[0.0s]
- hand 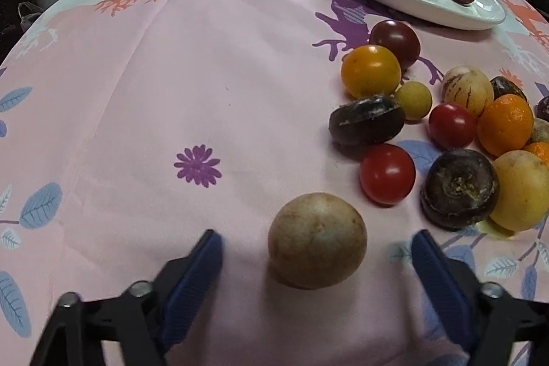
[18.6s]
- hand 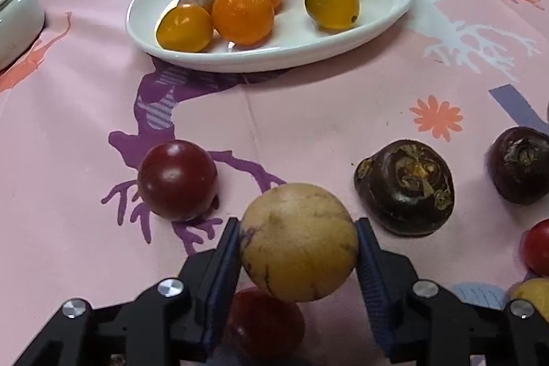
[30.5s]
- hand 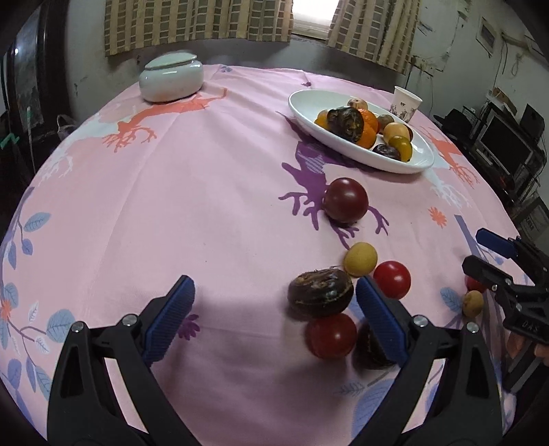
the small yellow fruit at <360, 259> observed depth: 144 mm.
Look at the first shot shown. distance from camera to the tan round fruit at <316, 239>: 100 mm.
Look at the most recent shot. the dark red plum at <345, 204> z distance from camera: 166 mm.
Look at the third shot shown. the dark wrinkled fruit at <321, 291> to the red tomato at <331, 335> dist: 28 mm.
